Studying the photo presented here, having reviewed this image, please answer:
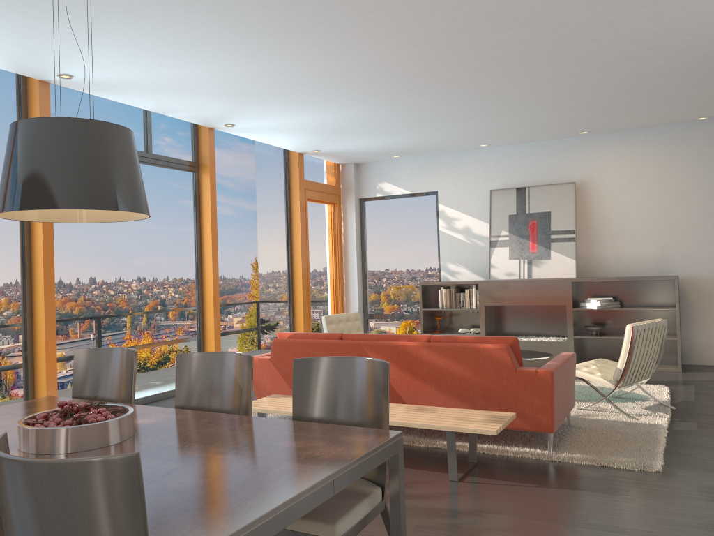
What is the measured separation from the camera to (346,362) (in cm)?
277

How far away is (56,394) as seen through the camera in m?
5.54

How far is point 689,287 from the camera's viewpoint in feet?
26.4

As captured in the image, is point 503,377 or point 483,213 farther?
point 483,213

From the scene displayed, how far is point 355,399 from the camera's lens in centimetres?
272

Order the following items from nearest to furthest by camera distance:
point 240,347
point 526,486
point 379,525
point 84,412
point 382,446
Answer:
point 382,446
point 84,412
point 379,525
point 526,486
point 240,347

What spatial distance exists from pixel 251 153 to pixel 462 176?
3233 millimetres

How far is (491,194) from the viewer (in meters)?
9.13

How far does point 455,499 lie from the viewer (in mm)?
3610

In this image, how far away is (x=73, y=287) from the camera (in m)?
5.96

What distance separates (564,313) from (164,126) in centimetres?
552

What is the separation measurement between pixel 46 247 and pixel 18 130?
11.8 ft

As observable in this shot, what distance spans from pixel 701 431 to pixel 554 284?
348 centimetres

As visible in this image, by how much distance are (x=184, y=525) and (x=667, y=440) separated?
419 cm

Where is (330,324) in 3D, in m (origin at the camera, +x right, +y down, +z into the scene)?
(-0.32, 0.76, 7.51)

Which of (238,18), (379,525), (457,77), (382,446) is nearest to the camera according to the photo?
(382,446)

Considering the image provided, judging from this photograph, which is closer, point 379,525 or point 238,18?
point 379,525

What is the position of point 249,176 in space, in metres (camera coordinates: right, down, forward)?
(-1.47, -1.18, 8.45)

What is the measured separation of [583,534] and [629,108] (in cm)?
559

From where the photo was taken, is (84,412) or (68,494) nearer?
(68,494)

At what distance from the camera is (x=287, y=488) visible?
1.83m

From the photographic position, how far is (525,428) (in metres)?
4.36

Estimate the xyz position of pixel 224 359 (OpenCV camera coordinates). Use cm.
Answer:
(-66, 49, 309)
